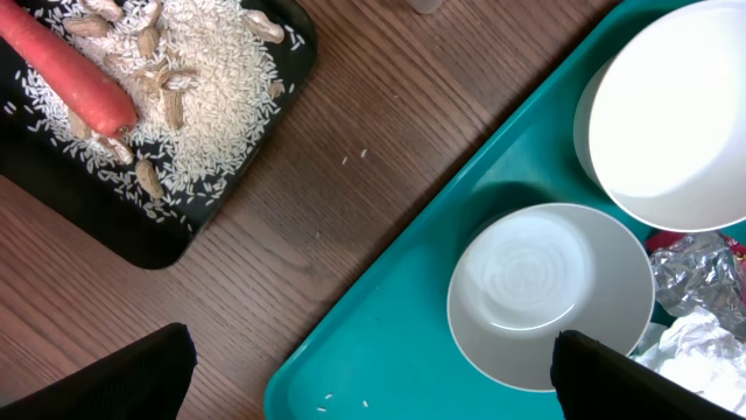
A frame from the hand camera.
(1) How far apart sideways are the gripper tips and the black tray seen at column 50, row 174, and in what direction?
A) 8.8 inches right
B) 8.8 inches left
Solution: B)
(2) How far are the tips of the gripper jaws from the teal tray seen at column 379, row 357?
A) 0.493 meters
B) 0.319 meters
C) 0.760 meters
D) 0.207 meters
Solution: D)
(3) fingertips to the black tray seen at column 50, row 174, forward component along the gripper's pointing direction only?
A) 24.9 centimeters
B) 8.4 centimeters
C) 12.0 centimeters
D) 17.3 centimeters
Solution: D)
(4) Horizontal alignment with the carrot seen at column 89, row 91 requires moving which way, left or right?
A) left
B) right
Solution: A)
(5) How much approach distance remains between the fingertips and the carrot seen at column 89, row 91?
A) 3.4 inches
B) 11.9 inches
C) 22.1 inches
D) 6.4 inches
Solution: D)
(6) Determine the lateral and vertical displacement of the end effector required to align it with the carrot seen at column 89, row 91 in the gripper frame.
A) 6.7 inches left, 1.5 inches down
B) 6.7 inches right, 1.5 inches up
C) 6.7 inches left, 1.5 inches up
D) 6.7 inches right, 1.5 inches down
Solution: C)
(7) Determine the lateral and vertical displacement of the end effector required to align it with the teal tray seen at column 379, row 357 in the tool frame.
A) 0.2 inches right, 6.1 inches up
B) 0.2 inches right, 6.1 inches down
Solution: B)
